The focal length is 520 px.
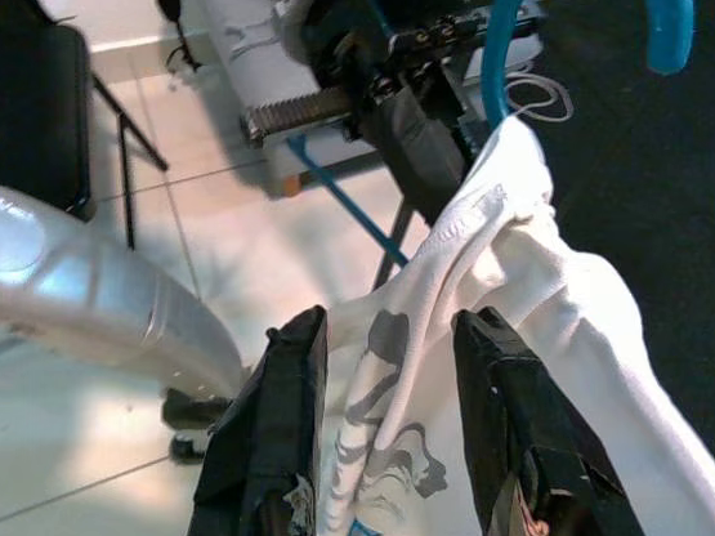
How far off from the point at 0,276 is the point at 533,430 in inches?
14.51

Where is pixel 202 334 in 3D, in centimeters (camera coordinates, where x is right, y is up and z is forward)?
(-14.9, -6.4, 49.7)

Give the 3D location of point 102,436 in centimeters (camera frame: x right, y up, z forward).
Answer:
(-43.9, -28.9, 88.2)

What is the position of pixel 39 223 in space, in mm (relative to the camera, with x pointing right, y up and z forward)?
(-224, 31, 359)

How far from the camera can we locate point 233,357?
0.57 m

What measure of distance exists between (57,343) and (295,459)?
39.6 cm

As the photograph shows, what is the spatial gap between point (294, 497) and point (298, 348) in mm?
25

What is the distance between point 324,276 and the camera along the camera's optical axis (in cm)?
106.7

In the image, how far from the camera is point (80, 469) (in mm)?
854

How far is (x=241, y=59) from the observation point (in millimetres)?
885

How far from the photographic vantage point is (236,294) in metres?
1.03

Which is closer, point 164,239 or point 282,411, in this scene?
point 282,411

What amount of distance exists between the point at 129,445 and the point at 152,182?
1.871ft

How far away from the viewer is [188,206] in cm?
113.1

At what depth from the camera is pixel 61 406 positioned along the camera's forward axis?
0.89 meters

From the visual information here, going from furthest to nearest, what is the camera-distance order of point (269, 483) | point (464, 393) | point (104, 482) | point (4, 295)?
point (104, 482)
point (4, 295)
point (464, 393)
point (269, 483)

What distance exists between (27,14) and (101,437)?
72.0 centimetres

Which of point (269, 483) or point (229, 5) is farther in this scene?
point (229, 5)

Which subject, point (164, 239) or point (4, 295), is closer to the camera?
point (4, 295)

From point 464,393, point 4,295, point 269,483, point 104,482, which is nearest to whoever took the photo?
point 269,483

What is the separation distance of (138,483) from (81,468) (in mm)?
100

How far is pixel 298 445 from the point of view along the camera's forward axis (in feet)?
0.23

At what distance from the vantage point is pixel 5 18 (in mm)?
830
